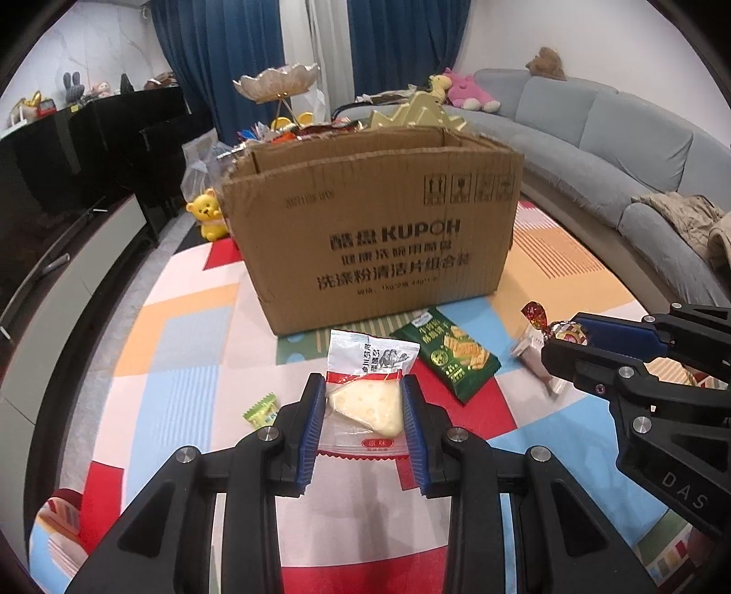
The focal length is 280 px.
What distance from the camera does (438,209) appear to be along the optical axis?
19.6 centimetres

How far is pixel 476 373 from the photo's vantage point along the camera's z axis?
21.0 cm

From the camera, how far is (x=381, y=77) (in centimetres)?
190.5

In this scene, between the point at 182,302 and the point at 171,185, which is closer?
the point at 182,302

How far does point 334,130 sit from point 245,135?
1.684ft

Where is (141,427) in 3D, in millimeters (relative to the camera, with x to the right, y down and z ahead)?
(-215, 115, 193)

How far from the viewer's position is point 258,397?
220 millimetres

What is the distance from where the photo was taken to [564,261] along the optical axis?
0.317m

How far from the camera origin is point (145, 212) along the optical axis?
123.3cm

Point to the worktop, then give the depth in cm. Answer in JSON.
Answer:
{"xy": [183, 347], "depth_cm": 26.4}

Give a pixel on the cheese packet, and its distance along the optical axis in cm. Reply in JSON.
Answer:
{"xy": [368, 393], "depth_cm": 11.7}

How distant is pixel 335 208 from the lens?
181 mm

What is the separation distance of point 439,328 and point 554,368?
0.444 ft

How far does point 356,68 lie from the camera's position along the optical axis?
1817 mm

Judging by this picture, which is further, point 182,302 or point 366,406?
point 182,302

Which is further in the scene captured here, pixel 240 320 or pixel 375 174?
pixel 240 320

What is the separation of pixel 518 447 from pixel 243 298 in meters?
0.316

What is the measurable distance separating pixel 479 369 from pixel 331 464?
0.137 m

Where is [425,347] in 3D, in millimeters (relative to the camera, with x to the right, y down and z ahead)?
(52, 31, 229)
